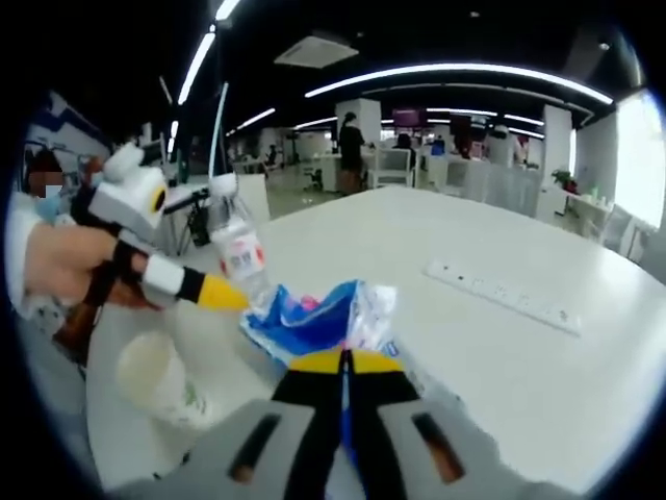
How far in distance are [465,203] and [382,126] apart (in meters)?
5.367

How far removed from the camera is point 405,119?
2815 millimetres

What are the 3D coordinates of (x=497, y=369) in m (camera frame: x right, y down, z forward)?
(0.162, 0.122, 0.161)

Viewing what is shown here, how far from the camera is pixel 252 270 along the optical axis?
23.3cm

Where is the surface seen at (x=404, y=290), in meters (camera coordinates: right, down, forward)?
(0.087, 0.053, 0.300)

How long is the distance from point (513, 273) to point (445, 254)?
14.1 cm

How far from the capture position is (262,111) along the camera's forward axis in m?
4.656

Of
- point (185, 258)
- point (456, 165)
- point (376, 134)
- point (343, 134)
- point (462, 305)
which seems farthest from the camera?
point (376, 134)

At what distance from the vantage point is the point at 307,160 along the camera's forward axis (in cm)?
495.0

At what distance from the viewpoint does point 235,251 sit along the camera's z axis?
8.41 inches

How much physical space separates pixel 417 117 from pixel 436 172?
79.96 inches

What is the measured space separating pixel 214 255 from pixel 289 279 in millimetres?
223

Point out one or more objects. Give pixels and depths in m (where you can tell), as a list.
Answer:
- blue packet (312,314)
- white power strip (500,297): 0.259 m
- white paper cup (156,379)
- table (541,375)
- bottle (241,255): 0.219 m

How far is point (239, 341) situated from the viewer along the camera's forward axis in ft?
0.733

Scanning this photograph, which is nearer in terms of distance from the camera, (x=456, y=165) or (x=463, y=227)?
(x=463, y=227)

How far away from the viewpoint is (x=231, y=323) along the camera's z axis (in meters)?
0.249

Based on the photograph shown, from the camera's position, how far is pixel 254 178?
5.641 ft

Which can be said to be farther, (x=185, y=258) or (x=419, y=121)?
(x=419, y=121)
